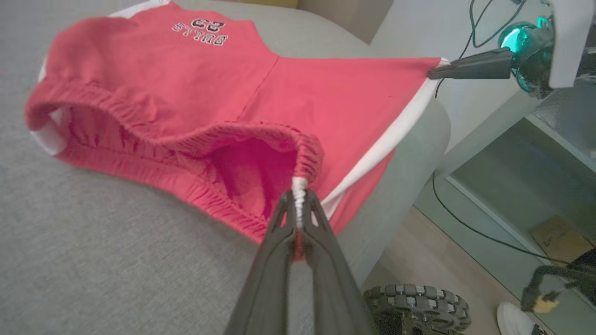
Depth to the spot at (104, 302), please.
118 millimetres
Depth to the spot at (119, 141), please.
157 millimetres
Depth to the spot at (117, 194), please.
148 millimetres
Depth to the spot at (446, 34), please.
722 millimetres
